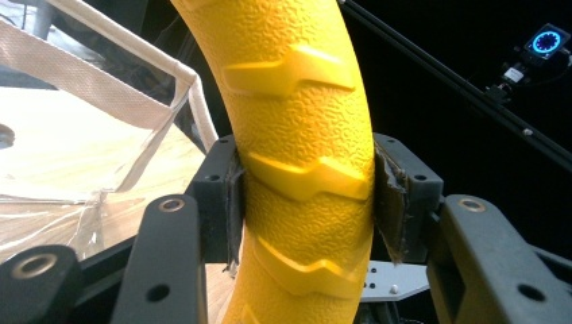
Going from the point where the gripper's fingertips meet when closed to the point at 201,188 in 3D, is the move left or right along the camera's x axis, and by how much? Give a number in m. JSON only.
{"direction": "left", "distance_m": 0.027}

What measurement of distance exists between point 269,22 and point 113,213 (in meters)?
0.31

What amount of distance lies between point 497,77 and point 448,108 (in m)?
0.15

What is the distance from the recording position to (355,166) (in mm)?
83

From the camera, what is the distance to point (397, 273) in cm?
25.0

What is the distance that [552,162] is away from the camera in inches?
32.90

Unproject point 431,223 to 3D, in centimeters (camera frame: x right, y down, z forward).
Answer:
(3.8, 1.6, 7.6)

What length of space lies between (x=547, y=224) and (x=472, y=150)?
301mm

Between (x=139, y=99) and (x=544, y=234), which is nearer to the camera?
(x=139, y=99)

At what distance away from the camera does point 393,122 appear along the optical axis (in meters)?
1.03

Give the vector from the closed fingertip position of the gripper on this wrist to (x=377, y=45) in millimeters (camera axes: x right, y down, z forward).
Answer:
(308, -398, 895)

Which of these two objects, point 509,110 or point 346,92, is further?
point 509,110

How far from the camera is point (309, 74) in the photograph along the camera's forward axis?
0.246ft

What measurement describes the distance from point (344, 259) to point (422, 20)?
3.500 feet

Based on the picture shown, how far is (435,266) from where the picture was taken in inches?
2.94

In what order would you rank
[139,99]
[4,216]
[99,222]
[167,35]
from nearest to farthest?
[139,99], [4,216], [99,222], [167,35]

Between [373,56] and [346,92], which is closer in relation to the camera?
[346,92]

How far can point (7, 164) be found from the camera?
28.5 cm

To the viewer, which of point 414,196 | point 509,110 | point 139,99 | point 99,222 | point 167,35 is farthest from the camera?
point 167,35

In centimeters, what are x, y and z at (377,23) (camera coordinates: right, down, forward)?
(30.5, -46.6, 97.9)

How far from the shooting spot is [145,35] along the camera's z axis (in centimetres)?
151.0

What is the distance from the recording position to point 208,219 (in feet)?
0.26

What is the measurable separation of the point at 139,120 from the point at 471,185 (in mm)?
1041

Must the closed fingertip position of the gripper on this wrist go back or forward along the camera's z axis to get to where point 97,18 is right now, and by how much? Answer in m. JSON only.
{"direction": "forward", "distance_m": 0.065}

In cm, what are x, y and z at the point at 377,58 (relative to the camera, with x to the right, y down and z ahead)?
(31.6, -35.9, 101.3)

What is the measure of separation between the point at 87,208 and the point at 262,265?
28.5cm

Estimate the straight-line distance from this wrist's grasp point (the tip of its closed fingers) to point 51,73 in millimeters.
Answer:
184
